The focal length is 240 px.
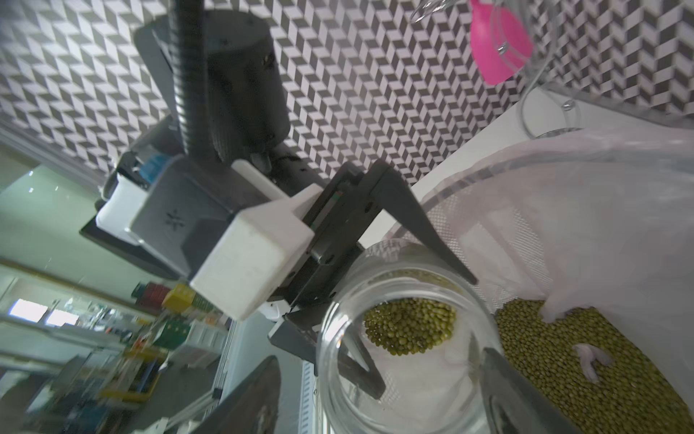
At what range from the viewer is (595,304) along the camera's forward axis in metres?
0.25

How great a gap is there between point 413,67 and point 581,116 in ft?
1.21

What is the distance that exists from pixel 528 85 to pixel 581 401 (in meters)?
0.68

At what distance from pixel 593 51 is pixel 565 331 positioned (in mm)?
490

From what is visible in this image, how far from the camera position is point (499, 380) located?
7.9cm

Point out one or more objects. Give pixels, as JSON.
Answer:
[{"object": "plastic liner", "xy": [619, 225]}]

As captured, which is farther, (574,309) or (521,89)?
(521,89)

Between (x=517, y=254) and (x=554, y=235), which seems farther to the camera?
(x=517, y=254)

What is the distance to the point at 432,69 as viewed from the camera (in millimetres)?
597

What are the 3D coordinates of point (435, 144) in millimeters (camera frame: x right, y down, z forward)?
(214, -224, 715)

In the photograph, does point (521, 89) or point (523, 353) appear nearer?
point (523, 353)

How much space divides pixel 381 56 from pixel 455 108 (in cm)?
24.3

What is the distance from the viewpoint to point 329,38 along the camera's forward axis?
527 millimetres

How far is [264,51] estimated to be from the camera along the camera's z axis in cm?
14.2

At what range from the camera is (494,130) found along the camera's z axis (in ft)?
2.06

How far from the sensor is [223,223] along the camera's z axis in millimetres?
79

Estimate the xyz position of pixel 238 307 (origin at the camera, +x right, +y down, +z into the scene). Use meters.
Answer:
(-0.042, 0.026, 0.082)

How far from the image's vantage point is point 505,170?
187 mm
